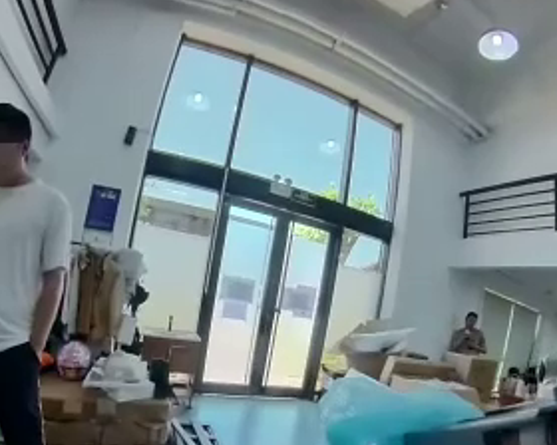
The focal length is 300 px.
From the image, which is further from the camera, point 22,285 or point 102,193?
point 102,193

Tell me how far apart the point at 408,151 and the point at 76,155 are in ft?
14.11

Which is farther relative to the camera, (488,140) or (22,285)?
(488,140)

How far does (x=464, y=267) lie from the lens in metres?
4.24

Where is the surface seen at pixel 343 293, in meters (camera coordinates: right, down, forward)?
(0.877, 0.914, 3.920)

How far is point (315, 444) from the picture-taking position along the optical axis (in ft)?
7.13

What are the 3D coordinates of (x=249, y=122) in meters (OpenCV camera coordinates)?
(-0.341, -1.253, 3.833)

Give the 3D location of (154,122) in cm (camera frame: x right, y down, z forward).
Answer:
(-128.3, -112.2, 315.0)

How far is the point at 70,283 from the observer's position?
6.819ft

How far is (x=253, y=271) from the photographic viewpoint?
138.01 inches

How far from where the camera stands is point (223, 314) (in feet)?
10.67

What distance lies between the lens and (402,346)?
9.840ft

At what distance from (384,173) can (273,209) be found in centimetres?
195.9

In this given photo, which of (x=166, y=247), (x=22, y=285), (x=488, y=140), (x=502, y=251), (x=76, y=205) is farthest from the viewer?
(x=488, y=140)

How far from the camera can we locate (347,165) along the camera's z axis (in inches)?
167.97

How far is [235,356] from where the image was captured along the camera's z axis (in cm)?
321.4

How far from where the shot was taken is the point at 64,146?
8.832 feet

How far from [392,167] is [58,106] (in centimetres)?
437.2

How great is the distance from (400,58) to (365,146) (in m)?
1.45

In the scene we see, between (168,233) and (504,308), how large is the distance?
6.30 m

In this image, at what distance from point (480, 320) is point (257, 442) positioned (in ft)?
15.57

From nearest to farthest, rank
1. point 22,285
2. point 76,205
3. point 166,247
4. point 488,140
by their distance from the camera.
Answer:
point 22,285 < point 76,205 < point 166,247 < point 488,140

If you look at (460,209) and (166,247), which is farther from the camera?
(460,209)
